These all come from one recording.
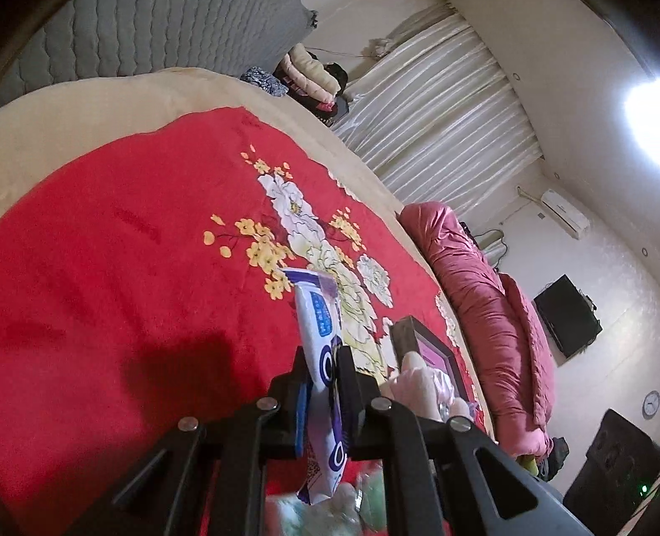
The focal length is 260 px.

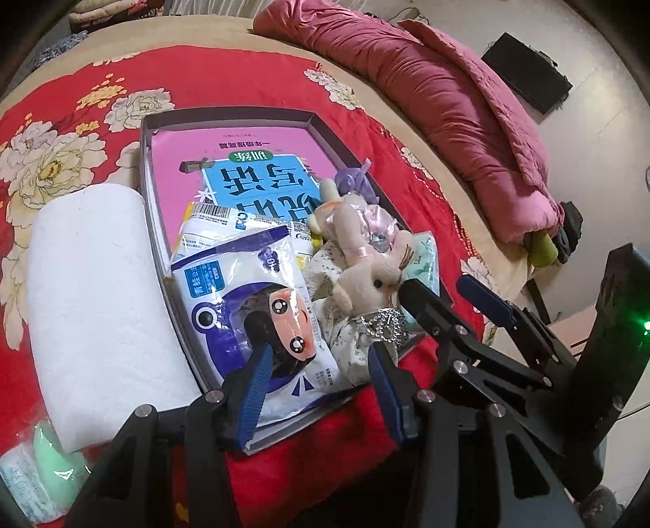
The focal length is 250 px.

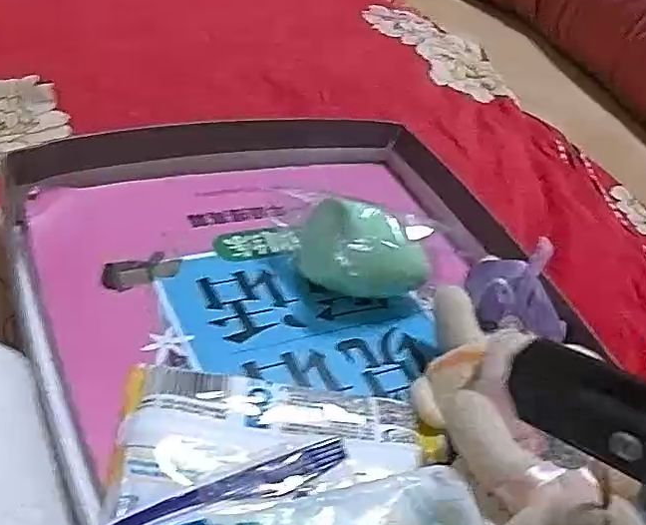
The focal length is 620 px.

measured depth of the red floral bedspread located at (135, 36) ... 45 cm
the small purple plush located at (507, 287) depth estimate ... 25 cm
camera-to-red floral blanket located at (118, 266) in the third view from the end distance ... 13 cm
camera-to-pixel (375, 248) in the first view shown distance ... 59 cm
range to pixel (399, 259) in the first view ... 69 cm
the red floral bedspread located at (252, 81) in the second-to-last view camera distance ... 33 cm
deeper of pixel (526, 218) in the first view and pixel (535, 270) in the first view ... Pixel (526, 218) in the first view
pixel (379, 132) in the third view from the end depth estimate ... 252 cm
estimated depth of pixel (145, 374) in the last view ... 20 cm
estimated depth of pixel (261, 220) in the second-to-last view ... 18 cm
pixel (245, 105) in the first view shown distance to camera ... 57 cm
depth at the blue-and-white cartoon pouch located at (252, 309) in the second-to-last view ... 13 cm
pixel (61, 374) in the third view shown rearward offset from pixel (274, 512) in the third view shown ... 8 cm
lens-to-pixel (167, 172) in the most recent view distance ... 31 cm
